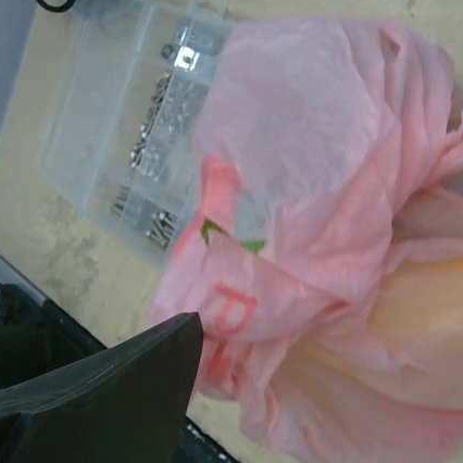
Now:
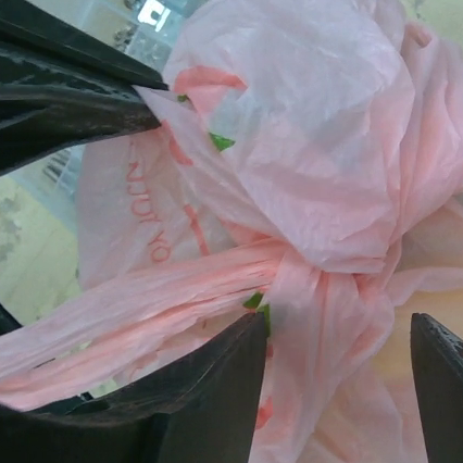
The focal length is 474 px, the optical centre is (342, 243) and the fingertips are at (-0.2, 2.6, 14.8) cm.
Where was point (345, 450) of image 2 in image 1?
[365, 384]
